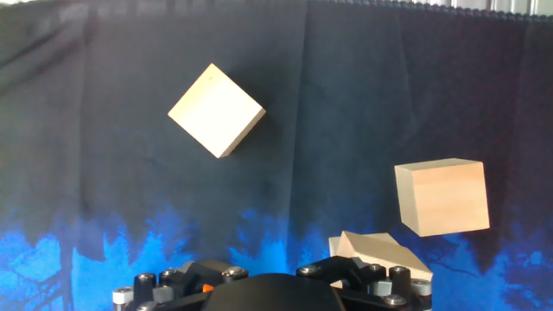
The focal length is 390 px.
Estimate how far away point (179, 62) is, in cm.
40.0
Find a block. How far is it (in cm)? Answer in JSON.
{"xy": [216, 111], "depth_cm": 34.3}
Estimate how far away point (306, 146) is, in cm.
40.1
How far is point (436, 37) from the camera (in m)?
0.392
